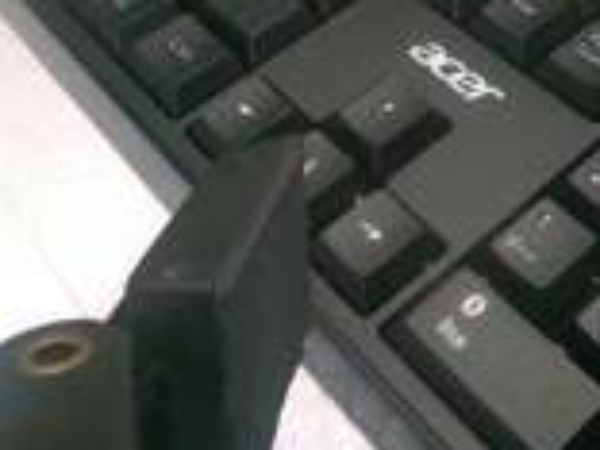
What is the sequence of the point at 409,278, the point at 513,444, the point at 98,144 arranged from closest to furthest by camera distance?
the point at 513,444 → the point at 409,278 → the point at 98,144

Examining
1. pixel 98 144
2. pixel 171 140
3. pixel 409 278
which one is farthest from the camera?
pixel 98 144

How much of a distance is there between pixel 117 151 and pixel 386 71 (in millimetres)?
63

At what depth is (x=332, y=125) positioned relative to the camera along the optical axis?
0.161 meters

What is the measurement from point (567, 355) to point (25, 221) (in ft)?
0.375

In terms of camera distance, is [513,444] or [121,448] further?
[513,444]

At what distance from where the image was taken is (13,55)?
0.215 meters

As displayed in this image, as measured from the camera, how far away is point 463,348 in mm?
129

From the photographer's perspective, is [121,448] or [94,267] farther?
[94,267]

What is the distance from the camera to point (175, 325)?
74 millimetres

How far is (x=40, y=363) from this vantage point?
0.242ft

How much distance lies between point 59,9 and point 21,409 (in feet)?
0.492

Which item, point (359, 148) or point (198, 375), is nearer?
point (198, 375)

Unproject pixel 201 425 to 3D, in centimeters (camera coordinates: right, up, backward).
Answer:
(-0.8, -1.7, -7.6)

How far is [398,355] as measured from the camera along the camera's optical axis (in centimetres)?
13.5

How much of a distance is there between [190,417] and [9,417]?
0.016 metres

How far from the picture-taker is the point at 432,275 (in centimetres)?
14.1

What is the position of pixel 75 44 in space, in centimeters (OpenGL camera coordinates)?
(-4.8, 4.0, -19.2)

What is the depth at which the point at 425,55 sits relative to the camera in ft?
0.550

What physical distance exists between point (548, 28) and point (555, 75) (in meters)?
0.012

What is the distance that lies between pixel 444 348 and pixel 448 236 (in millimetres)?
22

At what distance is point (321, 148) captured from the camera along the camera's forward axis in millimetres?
156

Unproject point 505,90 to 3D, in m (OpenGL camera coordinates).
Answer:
(0.040, 0.026, -0.158)
